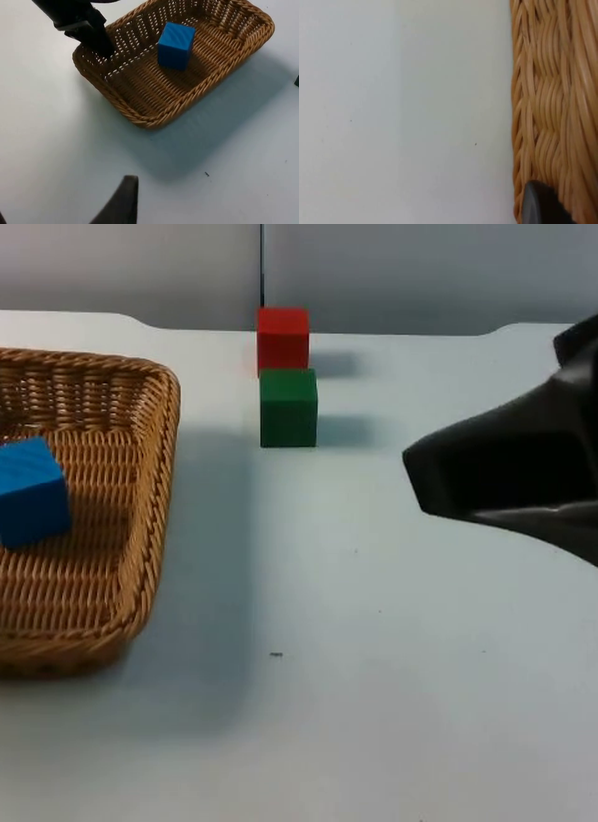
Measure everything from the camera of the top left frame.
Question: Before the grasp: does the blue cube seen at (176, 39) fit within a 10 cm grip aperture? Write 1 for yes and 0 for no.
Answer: 1

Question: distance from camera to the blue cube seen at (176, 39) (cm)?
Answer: The blue cube seen at (176, 39) has a depth from the camera of 46.1 cm.

